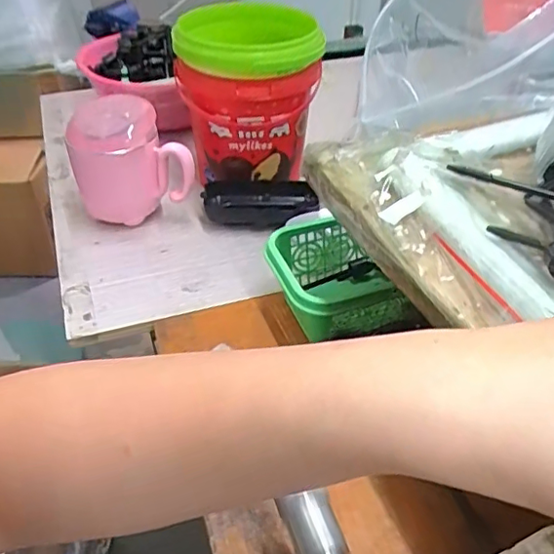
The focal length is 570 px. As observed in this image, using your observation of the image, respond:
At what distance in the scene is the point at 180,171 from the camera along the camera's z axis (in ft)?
1.66

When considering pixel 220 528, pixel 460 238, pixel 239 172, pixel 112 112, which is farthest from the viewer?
pixel 239 172

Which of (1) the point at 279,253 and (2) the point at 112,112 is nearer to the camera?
(1) the point at 279,253

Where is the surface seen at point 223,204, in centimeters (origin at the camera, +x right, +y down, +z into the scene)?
(-5.1, -7.0, 54.7)

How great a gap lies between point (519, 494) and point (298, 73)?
427 millimetres

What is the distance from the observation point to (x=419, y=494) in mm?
325

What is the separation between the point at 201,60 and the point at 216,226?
145mm

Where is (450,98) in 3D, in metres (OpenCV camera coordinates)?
(0.127, -0.132, 0.420)

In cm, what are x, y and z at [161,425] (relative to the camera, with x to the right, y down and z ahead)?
(-3.7, 4.8, 18.1)

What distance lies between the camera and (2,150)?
4.725 feet

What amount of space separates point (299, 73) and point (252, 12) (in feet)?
0.36

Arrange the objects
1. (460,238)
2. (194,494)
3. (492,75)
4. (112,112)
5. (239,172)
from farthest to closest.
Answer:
(239,172) > (112,112) > (492,75) > (460,238) > (194,494)

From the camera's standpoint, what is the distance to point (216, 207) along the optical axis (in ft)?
1.79

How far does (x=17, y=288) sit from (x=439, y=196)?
147.9cm

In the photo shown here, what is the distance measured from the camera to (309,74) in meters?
0.50

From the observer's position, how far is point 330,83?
80.3cm

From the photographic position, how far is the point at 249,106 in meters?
0.49

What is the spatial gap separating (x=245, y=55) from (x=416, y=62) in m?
0.19

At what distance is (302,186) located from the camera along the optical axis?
1.781ft

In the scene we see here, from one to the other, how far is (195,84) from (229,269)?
16.5 cm

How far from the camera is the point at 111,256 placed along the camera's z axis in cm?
49.8

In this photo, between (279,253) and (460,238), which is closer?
(460,238)

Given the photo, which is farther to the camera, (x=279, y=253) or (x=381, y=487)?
(x=279, y=253)
